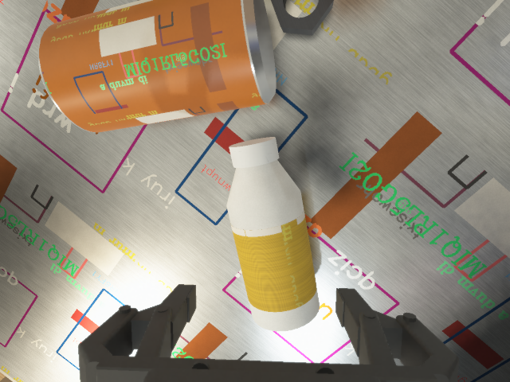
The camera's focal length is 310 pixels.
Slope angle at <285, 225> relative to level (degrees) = 36
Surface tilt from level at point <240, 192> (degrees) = 39
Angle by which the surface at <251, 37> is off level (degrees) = 44
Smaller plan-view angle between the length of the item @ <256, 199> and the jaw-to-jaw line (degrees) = 79
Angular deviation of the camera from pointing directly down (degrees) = 20
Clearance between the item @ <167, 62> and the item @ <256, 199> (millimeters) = 21
